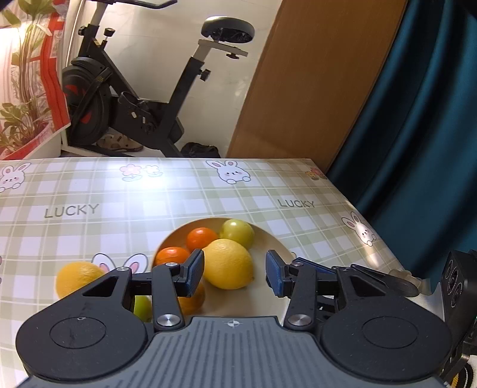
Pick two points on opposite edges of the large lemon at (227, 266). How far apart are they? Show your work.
Physical size ≈ 5.4 cm
Edges: (227, 239), (228, 289)
Size in the image = √((228 - 227)² + (289 - 239)²) = 50 px
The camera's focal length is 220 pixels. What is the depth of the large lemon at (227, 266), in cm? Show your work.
Depth = focal length · physical size / size in the image = 220 · 5.4 / 50 = 23.8 cm
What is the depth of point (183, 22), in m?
0.828
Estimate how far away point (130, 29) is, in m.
0.833
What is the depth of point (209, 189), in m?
0.386
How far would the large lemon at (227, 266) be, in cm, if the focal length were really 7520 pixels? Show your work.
Depth = focal length · physical size / size in the image = 7520 · 5.4 / 50 = 812.2 cm
